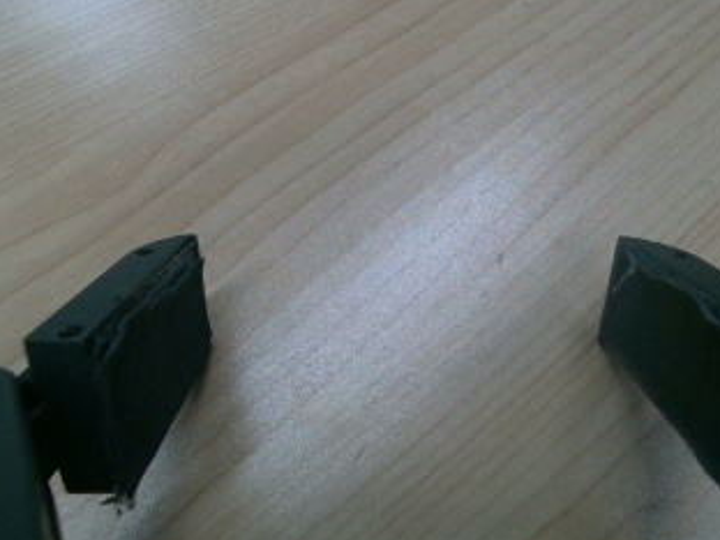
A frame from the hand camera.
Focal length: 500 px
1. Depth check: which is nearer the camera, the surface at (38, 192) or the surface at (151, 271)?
I'd say the surface at (151, 271).
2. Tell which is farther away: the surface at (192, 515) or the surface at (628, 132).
The surface at (628, 132) lies farther out.
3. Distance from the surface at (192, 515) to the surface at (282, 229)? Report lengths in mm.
They're about 61 mm apart.
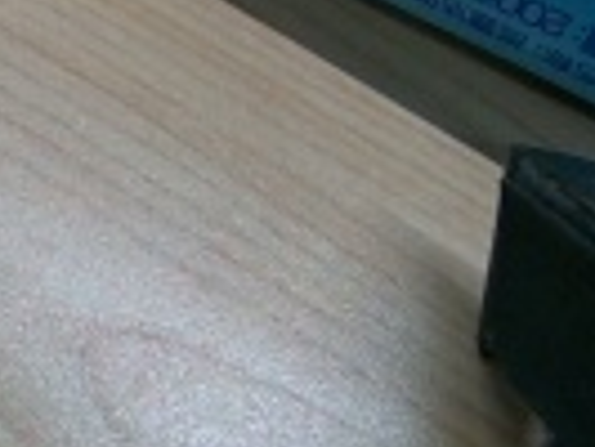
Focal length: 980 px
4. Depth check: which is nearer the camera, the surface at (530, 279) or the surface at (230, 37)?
I'd say the surface at (530, 279).
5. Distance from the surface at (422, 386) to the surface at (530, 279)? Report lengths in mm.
They're about 25 mm apart.
